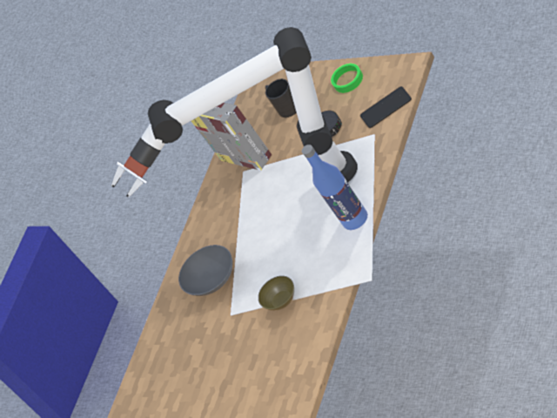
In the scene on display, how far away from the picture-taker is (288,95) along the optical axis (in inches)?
184.46

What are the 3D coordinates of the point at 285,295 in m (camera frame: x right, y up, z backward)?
(0.017, -0.229, -4.303)

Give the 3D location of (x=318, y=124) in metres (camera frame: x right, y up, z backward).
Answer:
(0.107, 0.225, -4.323)

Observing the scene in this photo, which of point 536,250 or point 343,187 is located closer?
point 343,187

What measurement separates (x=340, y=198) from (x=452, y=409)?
1005 millimetres

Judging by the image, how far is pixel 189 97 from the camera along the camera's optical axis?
14.010ft

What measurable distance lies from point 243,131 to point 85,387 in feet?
5.03

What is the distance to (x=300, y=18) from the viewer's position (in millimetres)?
6402

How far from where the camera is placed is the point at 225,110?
452.2 cm

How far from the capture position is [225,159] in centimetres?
472.2

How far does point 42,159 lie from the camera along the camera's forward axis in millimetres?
6601

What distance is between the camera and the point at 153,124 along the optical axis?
4.29m

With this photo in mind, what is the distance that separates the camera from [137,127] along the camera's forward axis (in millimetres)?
6448

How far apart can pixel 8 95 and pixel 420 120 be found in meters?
2.07

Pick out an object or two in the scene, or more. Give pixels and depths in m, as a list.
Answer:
- box (232,137): 4.553 m
- bowl (205,270): 4.498 m

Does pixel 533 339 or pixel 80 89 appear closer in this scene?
pixel 533 339

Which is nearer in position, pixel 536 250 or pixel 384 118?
pixel 384 118

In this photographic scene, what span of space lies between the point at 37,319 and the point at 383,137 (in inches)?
62.69
